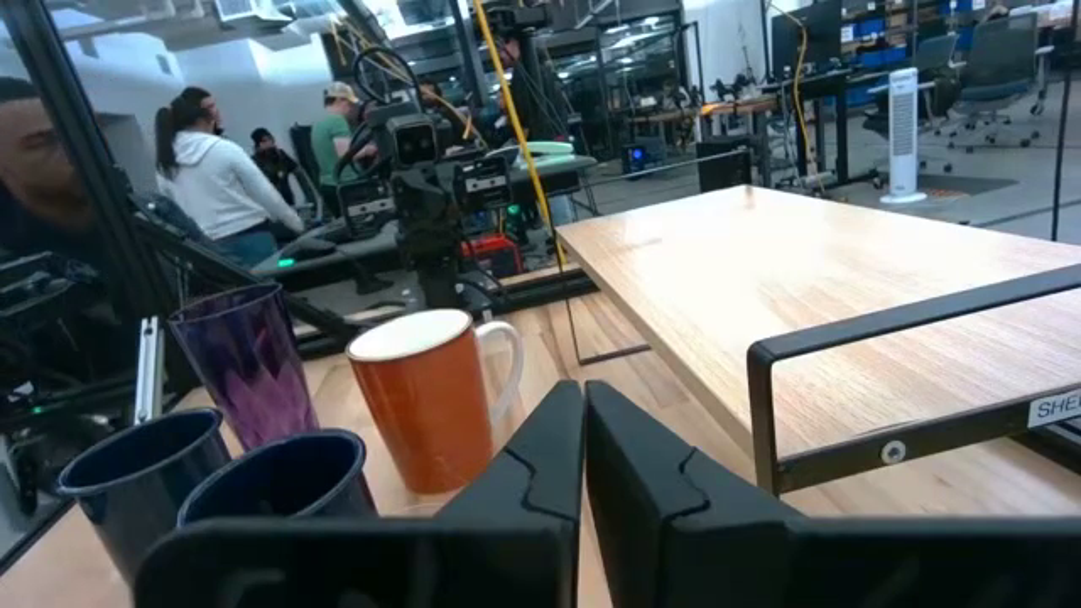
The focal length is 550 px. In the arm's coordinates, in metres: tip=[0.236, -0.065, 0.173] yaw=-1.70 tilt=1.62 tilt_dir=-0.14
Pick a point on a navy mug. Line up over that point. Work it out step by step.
Navy mug: at (132, 478)
Going straight down, the gripper lands at: (616, 558)
Gap right in the picture ≈ -0.285 m
Gap up in the picture ≈ 0.191 m
Picture right, in the arm's axes = (cos(yaw), sin(yaw)) = (cos(-1.70), sin(-1.70)) = (-0.129, -0.992)
Picture up, in the arm's axes = (-sin(yaw), cos(yaw)) = (0.992, -0.129)
Move = gap right × picture right + gap up × picture up = -0.285 × (-0.129, -0.992) + 0.191 × (0.992, -0.129) = (0.226, 0.258) m
New position = tip + move = (0.236, -0.065) + (0.226, 0.258) = (0.462, 0.193) m
Distance to move = √(0.226² + 0.258²) = 0.343 m
Lined up before the move (within 0.02 m)? 0.343 ≥ 0.02, so no
